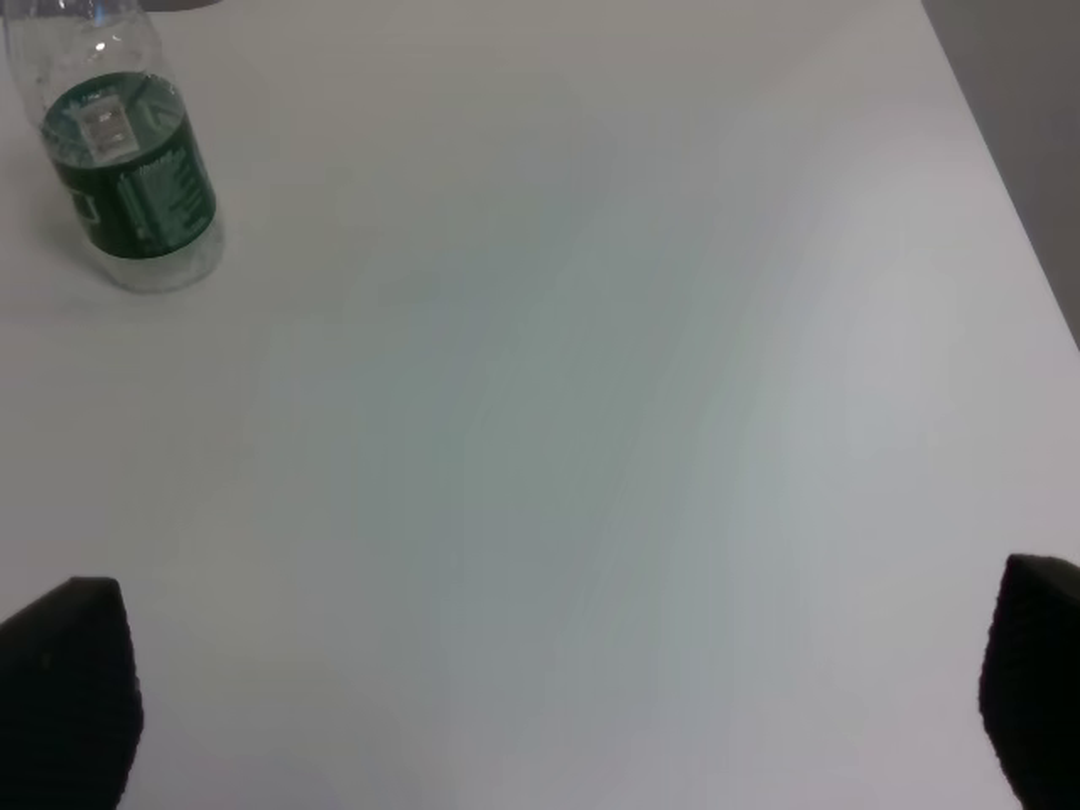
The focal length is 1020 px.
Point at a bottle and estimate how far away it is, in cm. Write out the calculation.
Location: (103, 102)
Endpoints: (51, 160), (184, 109)
Apparent span = sqrt((184 - 51)^2 + (160 - 109)^2) = 142 px
Real span: about 5.1 cm
Distance from the camera = focal length * real span / apparent span = 1020 * 5.1 / 142 = 36.6 cm
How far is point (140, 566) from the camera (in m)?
0.366
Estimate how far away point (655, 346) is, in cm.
45.1
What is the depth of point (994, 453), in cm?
42.7
